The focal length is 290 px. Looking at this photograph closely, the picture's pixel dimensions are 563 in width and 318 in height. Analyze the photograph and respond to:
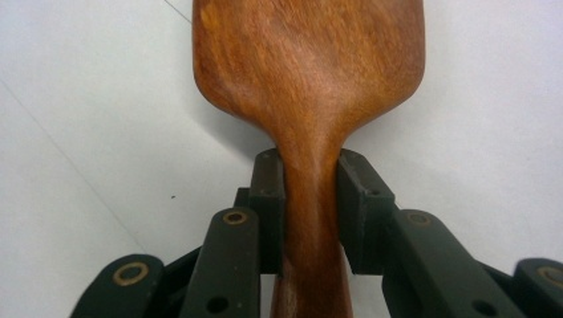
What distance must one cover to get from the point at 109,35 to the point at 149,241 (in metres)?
0.11

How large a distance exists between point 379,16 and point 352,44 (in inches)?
0.54

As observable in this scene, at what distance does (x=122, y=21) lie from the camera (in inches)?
6.03

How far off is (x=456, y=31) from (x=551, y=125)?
0.06m

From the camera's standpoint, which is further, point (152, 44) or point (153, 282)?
point (152, 44)

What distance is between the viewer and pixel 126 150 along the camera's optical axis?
0.456 ft

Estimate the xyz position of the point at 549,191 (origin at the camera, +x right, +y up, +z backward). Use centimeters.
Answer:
(10.9, -1.3, -11.7)

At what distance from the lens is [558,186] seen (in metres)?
0.12

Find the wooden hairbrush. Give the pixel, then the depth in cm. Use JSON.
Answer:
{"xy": [308, 80], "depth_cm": 8.5}

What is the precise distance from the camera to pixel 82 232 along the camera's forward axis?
0.13 metres

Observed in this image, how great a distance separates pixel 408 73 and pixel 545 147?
80 mm

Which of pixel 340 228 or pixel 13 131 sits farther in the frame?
pixel 13 131

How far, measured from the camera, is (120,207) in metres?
0.13

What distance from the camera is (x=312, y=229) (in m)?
0.08

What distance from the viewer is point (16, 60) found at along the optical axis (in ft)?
0.51

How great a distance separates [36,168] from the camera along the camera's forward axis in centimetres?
14.2

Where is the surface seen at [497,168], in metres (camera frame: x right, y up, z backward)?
(0.091, -0.004, -0.121)

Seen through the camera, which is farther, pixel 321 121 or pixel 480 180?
pixel 480 180
